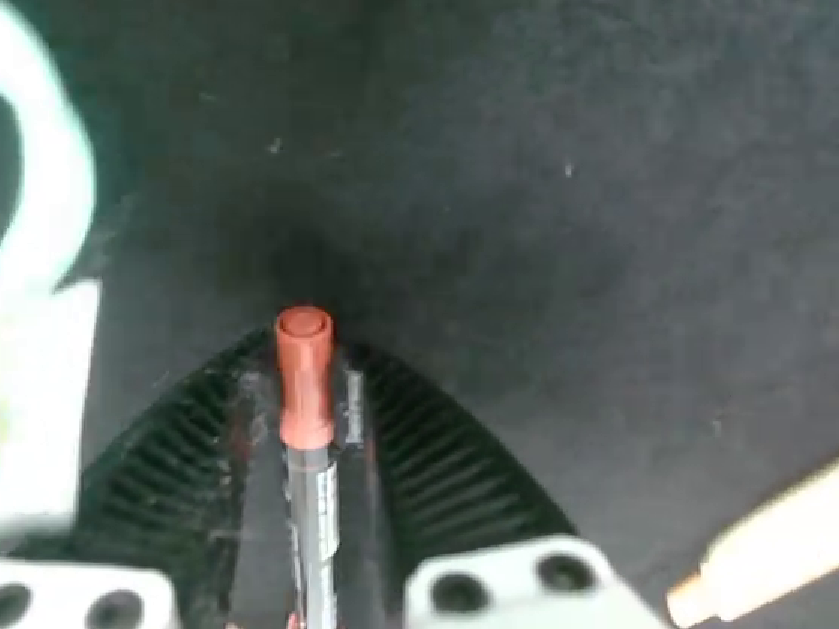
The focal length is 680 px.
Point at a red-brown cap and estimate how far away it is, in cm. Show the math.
Position in the image: (304, 366)
Opposite edges: (305, 306), (305, 450)
Apparent span = 450 - 306 = 144 px
Real span: about 2.8 cm
Distance = focal length * real span / apparent span = 680 * 2.8 / 144 = 13.2 cm
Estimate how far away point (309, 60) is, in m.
0.10
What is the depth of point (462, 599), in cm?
7.9
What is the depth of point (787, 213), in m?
0.11
